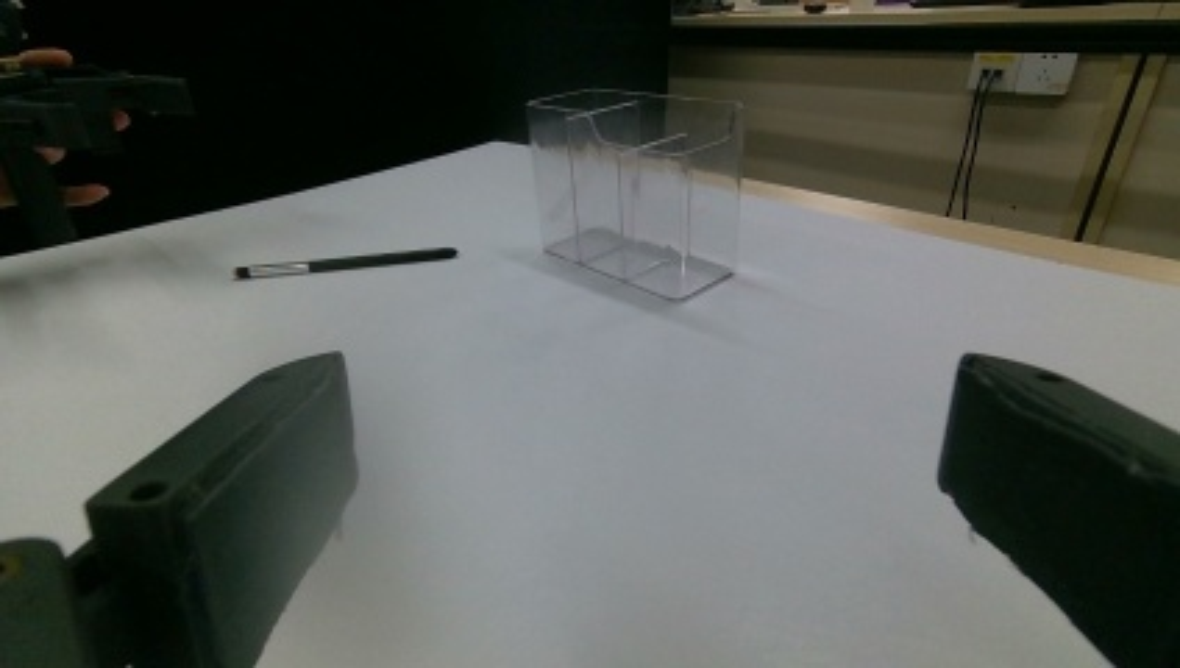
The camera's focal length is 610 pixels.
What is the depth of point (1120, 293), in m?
0.320
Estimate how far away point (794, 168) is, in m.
1.552
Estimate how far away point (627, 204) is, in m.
0.338
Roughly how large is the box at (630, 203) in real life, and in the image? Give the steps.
Physical span: about 12.1 cm
Edges: (627, 283), (636, 94)
Span in the image = sqrt((636 - 627)^2 + (283 - 94)^2) = 189 px
